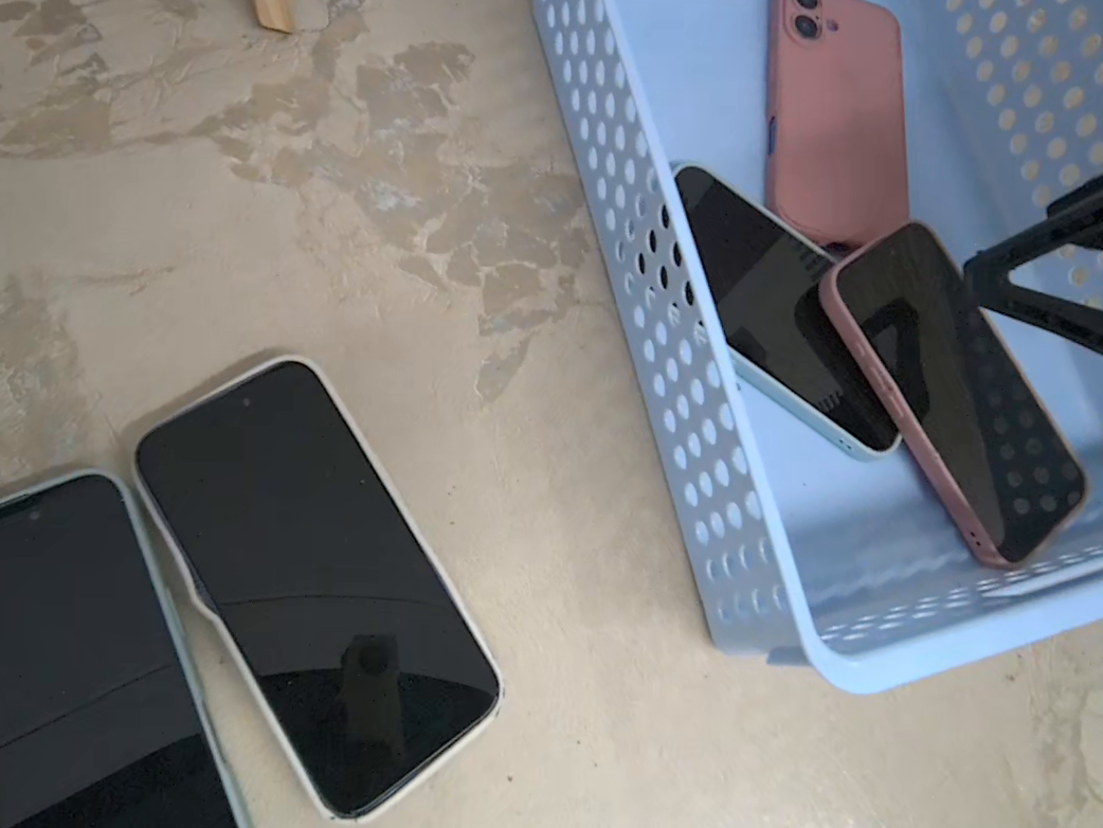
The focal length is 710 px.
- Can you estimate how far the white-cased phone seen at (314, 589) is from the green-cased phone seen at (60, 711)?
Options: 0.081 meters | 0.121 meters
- 0.081 meters
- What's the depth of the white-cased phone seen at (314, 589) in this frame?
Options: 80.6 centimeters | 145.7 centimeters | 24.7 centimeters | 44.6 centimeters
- 24.7 centimeters
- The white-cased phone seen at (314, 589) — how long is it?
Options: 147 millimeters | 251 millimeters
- 147 millimeters
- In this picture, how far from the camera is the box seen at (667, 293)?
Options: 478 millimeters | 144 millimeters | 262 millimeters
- 262 millimeters
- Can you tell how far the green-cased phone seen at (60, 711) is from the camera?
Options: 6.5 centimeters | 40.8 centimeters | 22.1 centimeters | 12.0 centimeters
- 22.1 centimeters
